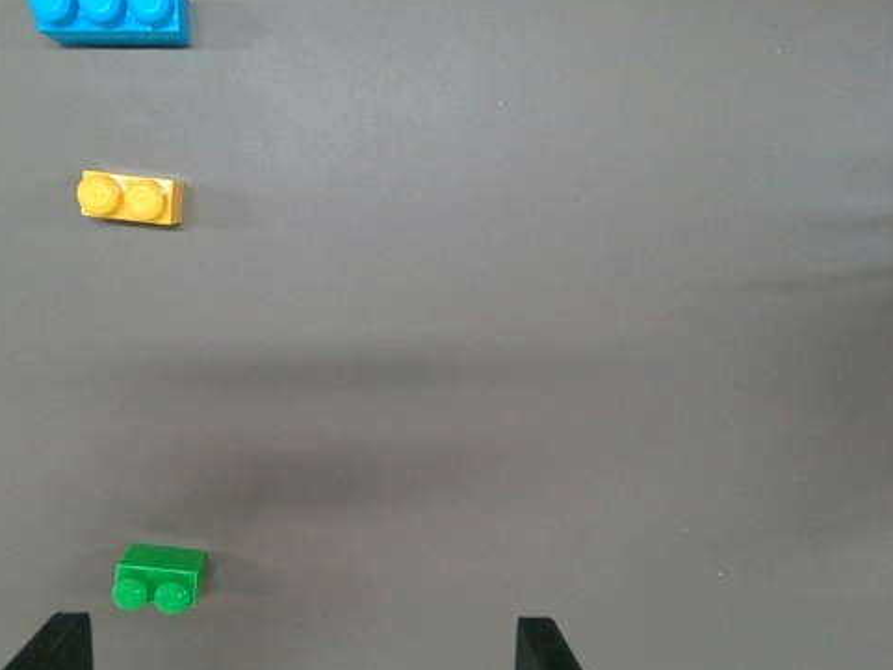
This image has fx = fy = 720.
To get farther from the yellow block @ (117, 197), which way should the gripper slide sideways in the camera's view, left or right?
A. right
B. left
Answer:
A
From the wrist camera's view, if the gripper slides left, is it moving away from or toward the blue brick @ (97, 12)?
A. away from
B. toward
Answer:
B
